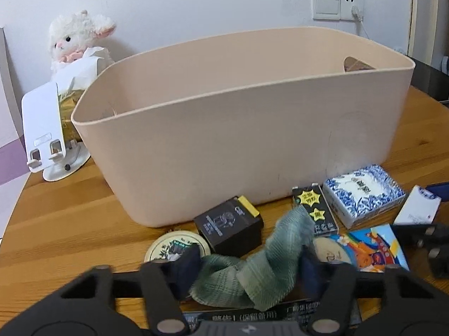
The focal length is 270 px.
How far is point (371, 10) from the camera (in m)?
0.596
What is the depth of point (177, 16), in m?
0.499
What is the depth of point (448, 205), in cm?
21.4
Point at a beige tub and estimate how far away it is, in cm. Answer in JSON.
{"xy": [249, 133], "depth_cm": 16.8}
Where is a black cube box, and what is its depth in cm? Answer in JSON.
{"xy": [227, 228], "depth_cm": 18.4}
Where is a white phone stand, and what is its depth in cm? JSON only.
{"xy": [47, 133], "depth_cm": 26.8}
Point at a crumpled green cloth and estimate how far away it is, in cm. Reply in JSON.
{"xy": [259, 274], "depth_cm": 12.4}
